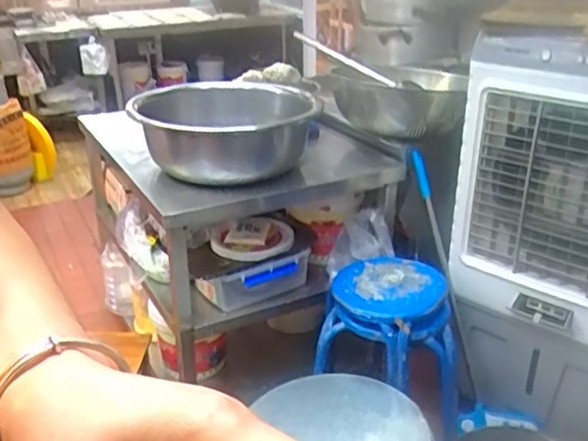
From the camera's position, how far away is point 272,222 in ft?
6.015

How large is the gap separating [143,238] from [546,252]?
1.094m

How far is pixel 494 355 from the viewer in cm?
184.4

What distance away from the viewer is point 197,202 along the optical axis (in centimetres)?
160.0

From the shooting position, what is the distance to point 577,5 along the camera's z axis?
151.4cm

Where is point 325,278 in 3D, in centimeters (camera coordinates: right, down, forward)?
(8.5, 15.8, 174.2)

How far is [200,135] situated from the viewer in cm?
153.1

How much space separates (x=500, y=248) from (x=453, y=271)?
156 millimetres

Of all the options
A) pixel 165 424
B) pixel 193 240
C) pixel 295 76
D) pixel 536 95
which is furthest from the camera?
pixel 295 76

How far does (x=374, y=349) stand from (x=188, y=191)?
0.611 meters

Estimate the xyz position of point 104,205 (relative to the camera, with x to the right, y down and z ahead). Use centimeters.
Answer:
(-66.0, -5.1, 220.7)

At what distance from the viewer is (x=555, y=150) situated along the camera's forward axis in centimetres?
161.1

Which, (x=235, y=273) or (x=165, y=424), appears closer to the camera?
(x=165, y=424)

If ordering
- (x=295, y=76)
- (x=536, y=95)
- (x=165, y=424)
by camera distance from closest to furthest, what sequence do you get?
(x=165, y=424), (x=536, y=95), (x=295, y=76)

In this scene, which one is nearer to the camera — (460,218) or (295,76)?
(460,218)

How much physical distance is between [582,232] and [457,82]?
0.530 m

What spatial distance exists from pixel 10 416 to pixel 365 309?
1368mm

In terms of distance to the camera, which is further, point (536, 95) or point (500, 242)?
point (500, 242)

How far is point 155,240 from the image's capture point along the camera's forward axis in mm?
1758

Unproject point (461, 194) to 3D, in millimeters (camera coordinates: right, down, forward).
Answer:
(442, -68, 1687)

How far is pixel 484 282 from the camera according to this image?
5.773 feet

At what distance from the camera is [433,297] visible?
1609 millimetres

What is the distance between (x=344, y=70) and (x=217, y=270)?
688mm
